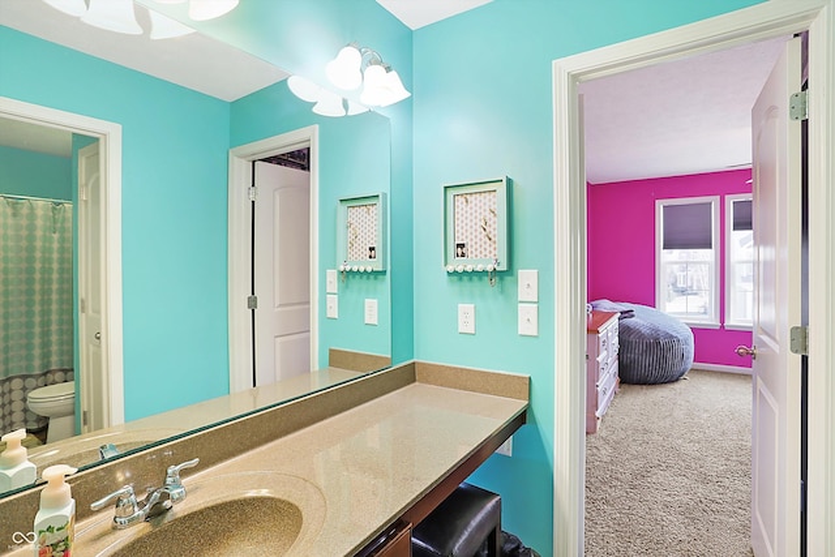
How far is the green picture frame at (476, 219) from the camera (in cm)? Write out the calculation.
Opposite edges: (478, 181), (477, 272)
True span ≈ 37.5 cm
Apparent span = √((478 − 477)² + (272 − 181)²) = 91 px
Focal length ≈ 420 px
Distance from the camera = focal length × true span / apparent span = 420 × 37.5 / 91 = 173.1 cm
